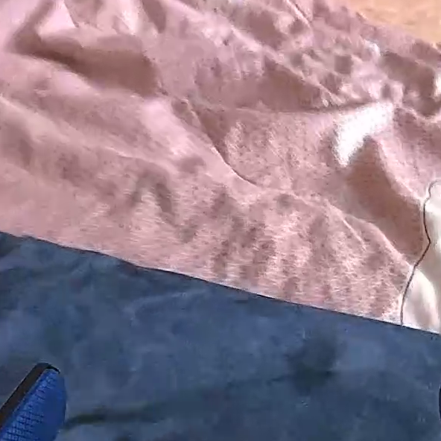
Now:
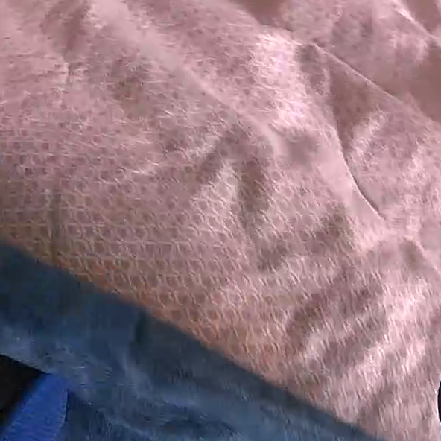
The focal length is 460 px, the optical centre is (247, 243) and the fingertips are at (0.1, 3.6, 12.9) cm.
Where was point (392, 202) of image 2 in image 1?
[266, 175]
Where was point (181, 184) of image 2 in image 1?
[122, 212]
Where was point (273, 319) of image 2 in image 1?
[202, 266]
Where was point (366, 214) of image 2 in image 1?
[244, 187]
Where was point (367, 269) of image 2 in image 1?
[250, 216]
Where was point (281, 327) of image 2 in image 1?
[208, 269]
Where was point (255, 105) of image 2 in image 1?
[154, 151]
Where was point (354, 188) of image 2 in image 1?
[234, 176]
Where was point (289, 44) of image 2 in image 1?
[166, 105]
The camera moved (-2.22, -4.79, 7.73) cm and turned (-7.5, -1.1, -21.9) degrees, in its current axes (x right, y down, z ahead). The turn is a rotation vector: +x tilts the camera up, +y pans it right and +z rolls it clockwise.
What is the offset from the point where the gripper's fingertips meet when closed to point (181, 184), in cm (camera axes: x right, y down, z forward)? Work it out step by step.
Same point in image 1: (122, 212)
Lens distortion: small
Without the rotation = (122, 212) rotated by (7.5, 1.1, 21.9) degrees = (161, 108)
Parallax in y = 108 - 184 = -76 px
Pixels from centre = 108 - 243 = -135 px
Depth = (focal length * move down - pixels from centre * move ahead) / parallax = (460 * (-4.79) - (-135) * 7.73) / (-76) = (-2203.4 - (-1043.55)) / (-76) = -1159.85 / (-76) = 15.3 cm
Right of the camera = (x - centre x) * depth / focal length = (181 - 247) * 15.3 / 460 = -2.2 cm
Down from the camera = (y - centre y) * depth / focal length = (184 - 243) * 15.3 / 460 = -2.0 cm
From the fingertips = (right, down, depth) - fingertips = (-2.2, -2.0, 15.3) - (0.1, 3.6, 12.9) = (-2.3, -5.6, 2.4) cm
Between the fingers? no
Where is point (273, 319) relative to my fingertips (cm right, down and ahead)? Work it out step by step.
Same point in image 1: (202, 266)
Lens distortion: small
Without the rotation = (202, 266) rotated by (7.5, 1.1, 21.9) degrees = (217, 190)
Parallax in y = 190 - 319 = -129 px
Pixels from centre = 190 - 243 = -53 px
Depth = (focal length * move down - pixels from centre * move ahead) / parallax = (460 * (-4.79) - (-53) * 7.73) / (-129) = (-2203.4 - (-409.69)) / (-129) = -1793.71 / (-129) = 13.9 cm
Right of the camera = (x - centre x) * depth / focal length = (273 - 247) * 13.9 / 460 = 0.8 cm
Down from the camera = (y - centre y) * depth / focal length = (319 - 243) * 13.9 / 460 = 2.3 cm
From the fingertips = (right, down, depth) - fingertips = (0.8, 2.3, 13.9) - (0.1, 3.6, 12.9) = (0.7, -1.3, 1.0) cm
Between the fingers? maybe
